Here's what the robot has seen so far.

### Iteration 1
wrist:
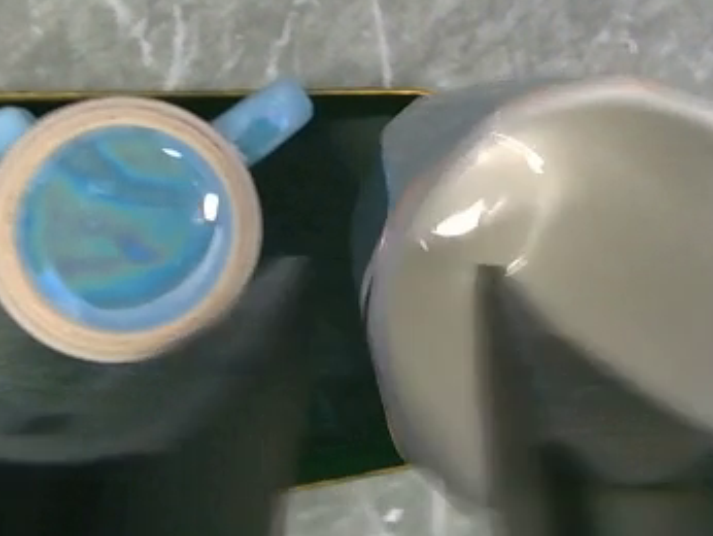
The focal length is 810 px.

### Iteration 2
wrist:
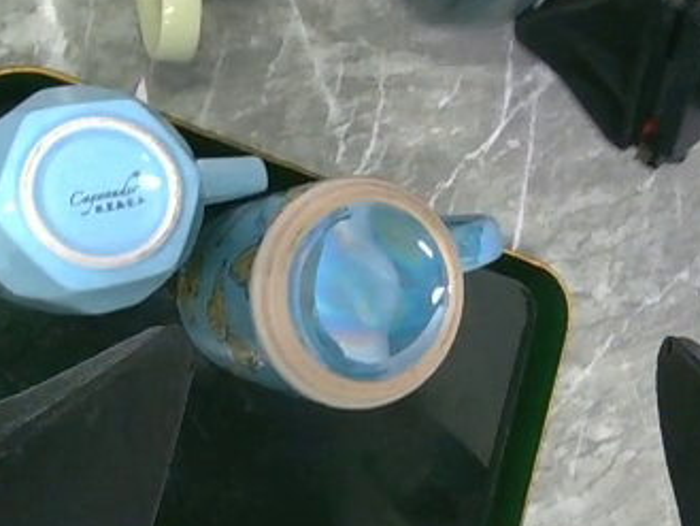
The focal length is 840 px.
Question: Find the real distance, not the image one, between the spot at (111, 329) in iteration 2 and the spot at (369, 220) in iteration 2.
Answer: about 0.141 m

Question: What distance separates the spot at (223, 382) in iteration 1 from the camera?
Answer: about 0.092 m

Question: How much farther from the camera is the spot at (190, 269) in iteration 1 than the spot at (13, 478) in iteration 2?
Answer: 0.166 m

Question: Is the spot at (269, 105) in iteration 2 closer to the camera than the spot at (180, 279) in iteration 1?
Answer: no

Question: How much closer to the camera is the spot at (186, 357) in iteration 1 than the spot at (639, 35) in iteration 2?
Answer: 0.194 m

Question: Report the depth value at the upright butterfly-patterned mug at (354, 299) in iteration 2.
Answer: about 0.299 m

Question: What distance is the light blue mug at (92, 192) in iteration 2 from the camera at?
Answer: about 0.264 m

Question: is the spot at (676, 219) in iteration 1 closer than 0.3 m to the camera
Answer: yes

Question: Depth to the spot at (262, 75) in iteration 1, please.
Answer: about 0.385 m

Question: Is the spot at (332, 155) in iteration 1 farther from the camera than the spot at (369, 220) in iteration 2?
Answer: yes

